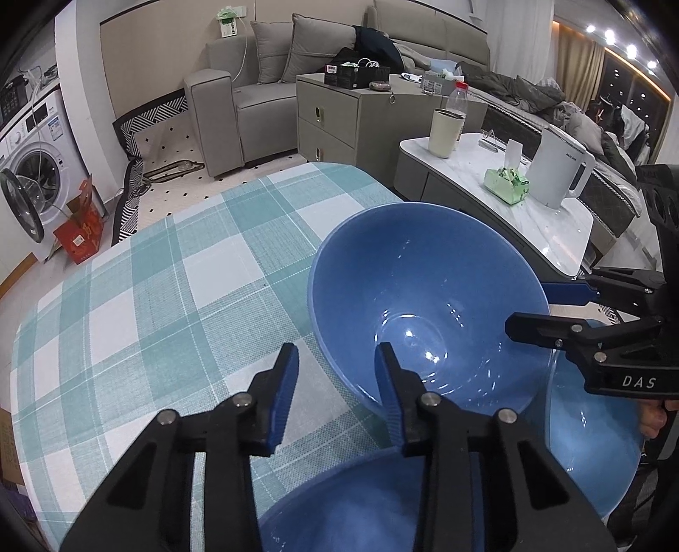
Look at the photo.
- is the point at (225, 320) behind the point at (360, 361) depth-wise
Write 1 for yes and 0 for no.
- 1
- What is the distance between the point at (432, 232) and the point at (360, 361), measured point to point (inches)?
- About 4.7 inches apart.
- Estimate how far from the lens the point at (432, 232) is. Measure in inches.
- Roughly 8.0 inches.
